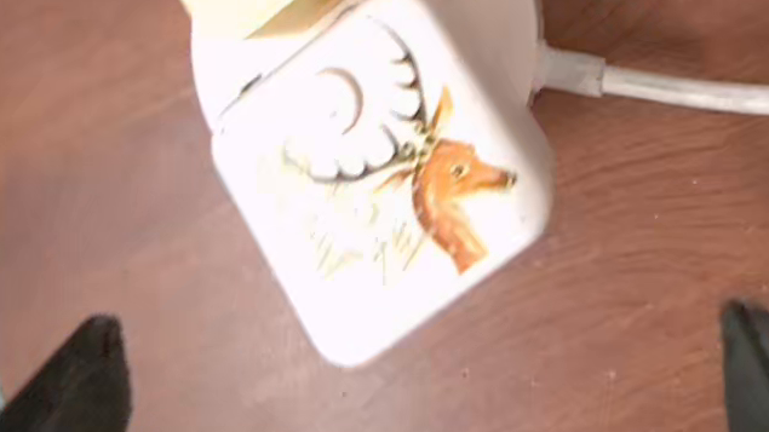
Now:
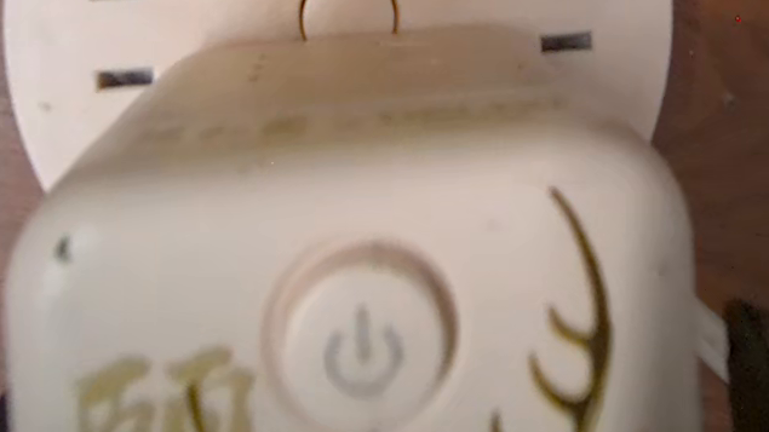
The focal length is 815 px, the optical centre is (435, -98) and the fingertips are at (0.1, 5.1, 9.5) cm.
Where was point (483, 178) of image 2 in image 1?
[348, 28]
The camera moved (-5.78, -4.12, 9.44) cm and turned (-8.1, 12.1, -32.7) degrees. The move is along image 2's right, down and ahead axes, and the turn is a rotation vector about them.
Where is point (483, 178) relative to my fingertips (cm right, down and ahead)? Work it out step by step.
In image 1: (348, 28)
Lens distortion: small
Without the rotation = (348, 28) rotated by (8.1, -12.1, 32.7) degrees = (152, -198)
Disparity in y = -198 - 178 = -376 px
Pixels from centre = -198 - (-98) = -100 px
Depth = (focal length * move down - pixels from centre * move ahead) / disparity = (815 * (-4.12) - (-100) * 9.44) / (-376) = (-3357.8 - (-944)) / (-376) = -2413.8 / (-376) = 6.4 cm
Right of the camera: about 0.4 cm
Down from the camera: about 2.0 cm
From the fingertips = (right, down, depth) - fingertips = (0.4, 2.0, 6.4) - (0.1, 5.1, 9.5) = (0.3, -3.1, -3.1) cm
Would closing now pinch that exact spot? no
